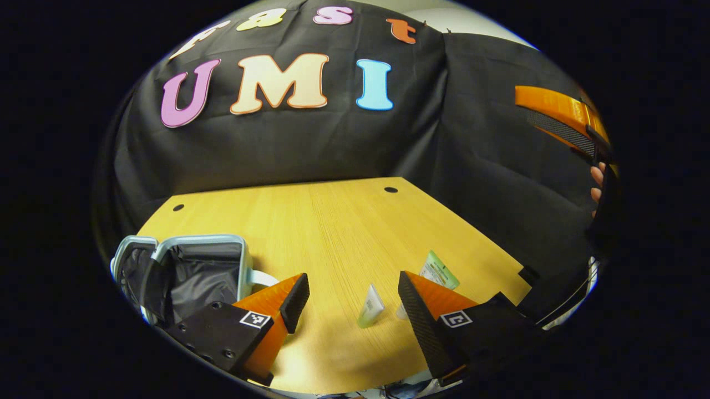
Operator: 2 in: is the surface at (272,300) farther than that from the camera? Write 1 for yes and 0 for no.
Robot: 1
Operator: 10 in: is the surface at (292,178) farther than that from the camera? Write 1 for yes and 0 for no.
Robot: 1
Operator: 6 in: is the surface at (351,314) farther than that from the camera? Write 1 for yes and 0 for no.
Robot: 1
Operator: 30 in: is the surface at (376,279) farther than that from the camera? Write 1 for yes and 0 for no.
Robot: 0
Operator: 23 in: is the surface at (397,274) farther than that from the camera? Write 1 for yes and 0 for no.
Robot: 0
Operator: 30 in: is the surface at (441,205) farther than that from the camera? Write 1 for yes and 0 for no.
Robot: 0
